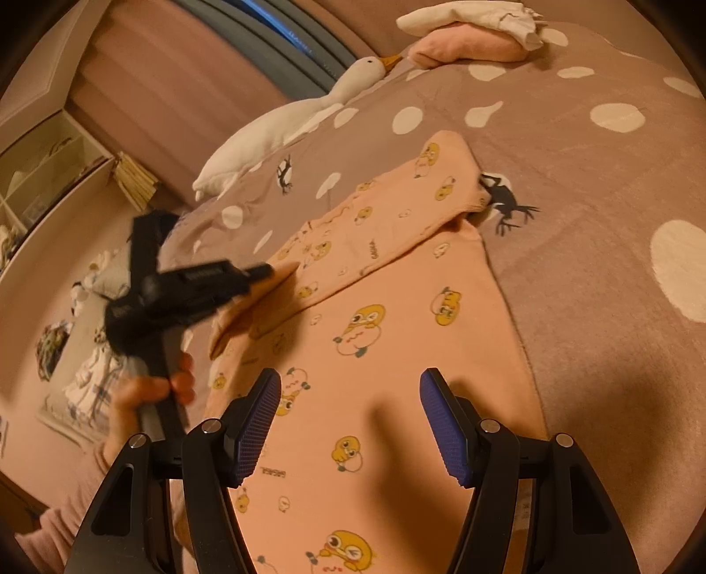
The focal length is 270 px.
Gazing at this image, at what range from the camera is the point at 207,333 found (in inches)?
19.01

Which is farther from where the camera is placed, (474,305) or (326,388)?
(326,388)

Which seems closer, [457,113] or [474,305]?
[474,305]

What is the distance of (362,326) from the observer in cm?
19.0

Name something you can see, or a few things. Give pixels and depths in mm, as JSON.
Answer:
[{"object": "white goose plush", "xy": [283, 128], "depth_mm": 635}]

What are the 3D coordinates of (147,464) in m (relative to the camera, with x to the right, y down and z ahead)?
(-0.060, 0.047, 0.052)

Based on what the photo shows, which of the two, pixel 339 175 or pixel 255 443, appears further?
pixel 339 175

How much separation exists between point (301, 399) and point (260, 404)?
4.09 inches

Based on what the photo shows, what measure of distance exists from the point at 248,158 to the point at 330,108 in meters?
0.270

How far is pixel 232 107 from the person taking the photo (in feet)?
3.152

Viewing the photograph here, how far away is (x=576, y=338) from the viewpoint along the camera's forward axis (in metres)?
0.088

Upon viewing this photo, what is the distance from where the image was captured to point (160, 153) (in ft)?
3.558

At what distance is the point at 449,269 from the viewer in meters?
0.157

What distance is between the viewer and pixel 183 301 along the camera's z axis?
177mm

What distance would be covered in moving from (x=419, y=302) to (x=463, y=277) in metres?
0.032

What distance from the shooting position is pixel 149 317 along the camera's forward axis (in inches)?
6.45

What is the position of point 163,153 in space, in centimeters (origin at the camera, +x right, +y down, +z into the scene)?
(-106.6, -84.3, 108.7)

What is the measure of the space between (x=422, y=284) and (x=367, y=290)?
50 mm
